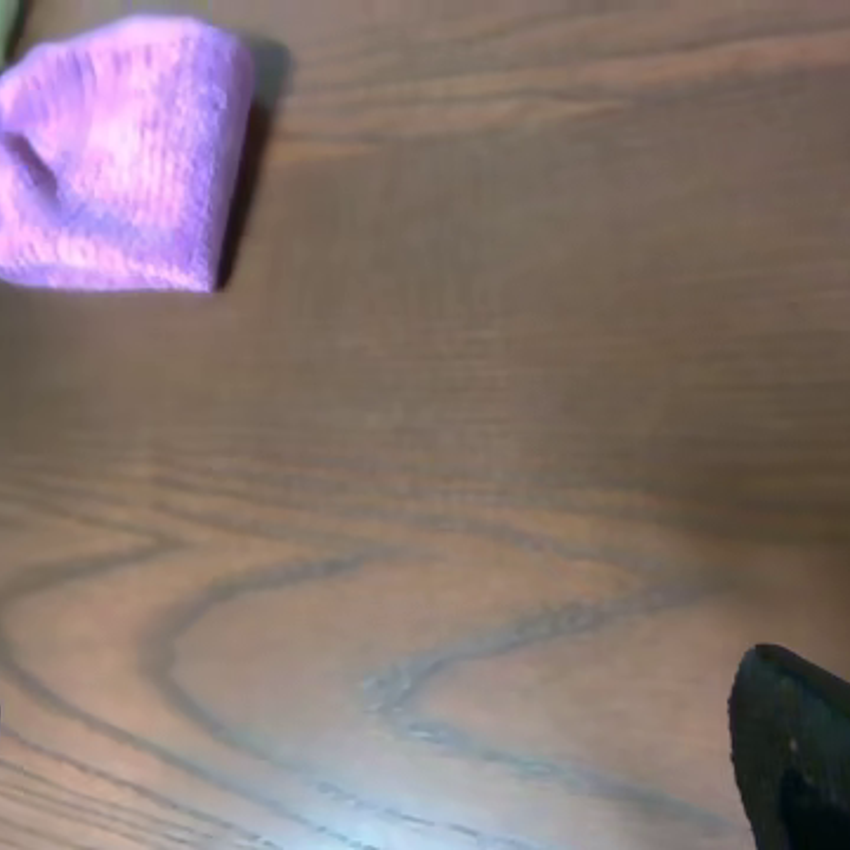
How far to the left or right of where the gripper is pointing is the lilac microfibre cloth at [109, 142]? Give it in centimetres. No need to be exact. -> 12 centimetres to the left.
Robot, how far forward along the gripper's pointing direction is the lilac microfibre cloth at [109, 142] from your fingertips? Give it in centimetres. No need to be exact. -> 31 centimetres.
